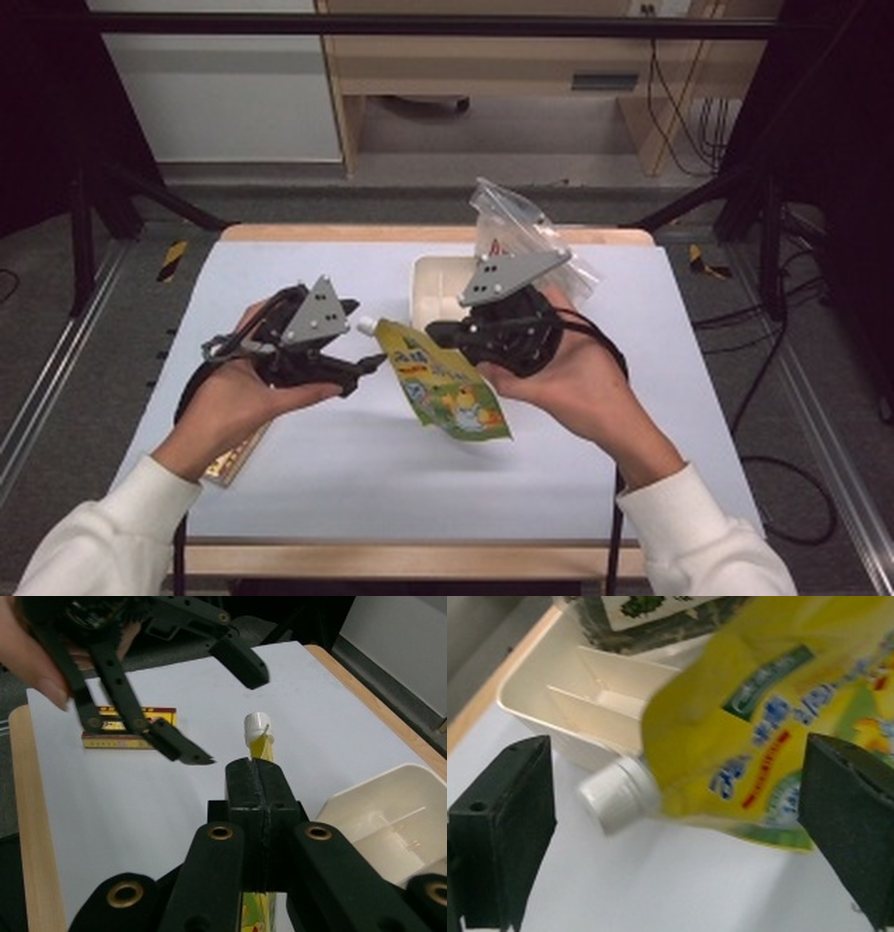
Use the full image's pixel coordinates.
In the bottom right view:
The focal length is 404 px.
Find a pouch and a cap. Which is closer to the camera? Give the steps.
Pouch: pixel (817, 684), depth ≈ 15.3 cm
Cap: pixel (614, 793), depth ≈ 12.3 cm
Comparison: 12.3 < 15.3
Closer to the camera: cap
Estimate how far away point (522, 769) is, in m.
0.083
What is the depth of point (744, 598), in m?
0.332
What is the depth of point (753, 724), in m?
0.145
